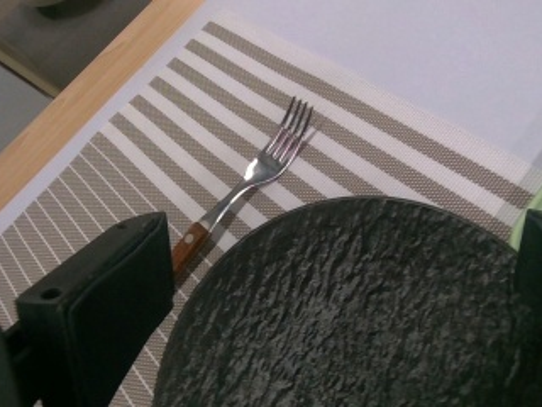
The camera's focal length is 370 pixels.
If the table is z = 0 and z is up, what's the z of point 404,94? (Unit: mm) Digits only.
0
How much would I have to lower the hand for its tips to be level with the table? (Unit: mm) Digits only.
107
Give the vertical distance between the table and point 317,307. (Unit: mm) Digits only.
19
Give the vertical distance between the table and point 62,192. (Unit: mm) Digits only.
16
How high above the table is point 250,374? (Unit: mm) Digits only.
23
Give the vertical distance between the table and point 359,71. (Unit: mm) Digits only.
0
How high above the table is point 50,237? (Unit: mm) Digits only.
17
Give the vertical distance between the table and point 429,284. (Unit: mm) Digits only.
18
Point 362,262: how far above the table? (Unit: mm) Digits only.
20
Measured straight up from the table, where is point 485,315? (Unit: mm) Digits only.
18
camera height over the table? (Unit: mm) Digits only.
212
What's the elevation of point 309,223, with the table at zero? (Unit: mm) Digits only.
27
